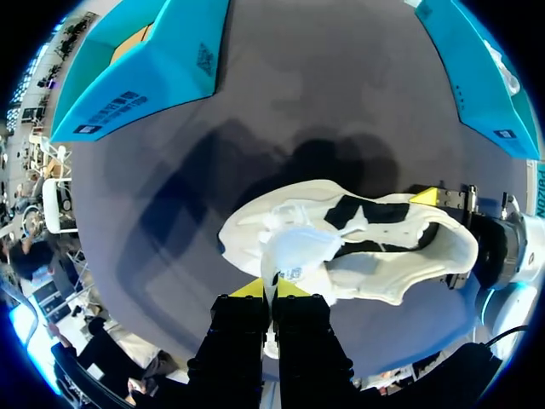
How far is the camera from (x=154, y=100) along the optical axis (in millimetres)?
179

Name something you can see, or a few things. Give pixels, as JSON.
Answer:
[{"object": "tongue", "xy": [300, 245]}]

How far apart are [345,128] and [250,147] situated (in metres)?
0.120

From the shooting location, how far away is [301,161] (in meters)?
0.209

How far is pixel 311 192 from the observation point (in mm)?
187

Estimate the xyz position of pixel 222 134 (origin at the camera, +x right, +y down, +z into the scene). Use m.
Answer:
(-0.063, -0.097, 0.215)

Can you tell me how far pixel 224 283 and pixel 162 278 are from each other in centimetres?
14.0

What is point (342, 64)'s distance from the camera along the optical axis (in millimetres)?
171

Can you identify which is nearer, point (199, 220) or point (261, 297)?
point (261, 297)

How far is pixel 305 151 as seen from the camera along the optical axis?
8.10 inches

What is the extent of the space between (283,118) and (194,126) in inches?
4.87

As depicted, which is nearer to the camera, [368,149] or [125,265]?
[368,149]

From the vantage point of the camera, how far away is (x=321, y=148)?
0.663 feet

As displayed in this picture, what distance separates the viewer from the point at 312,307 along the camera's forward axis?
0.079 meters

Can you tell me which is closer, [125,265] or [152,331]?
[125,265]

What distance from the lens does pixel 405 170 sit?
18.9 cm

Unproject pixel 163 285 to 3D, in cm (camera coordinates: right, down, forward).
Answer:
(-21.4, 15.1, 28.8)
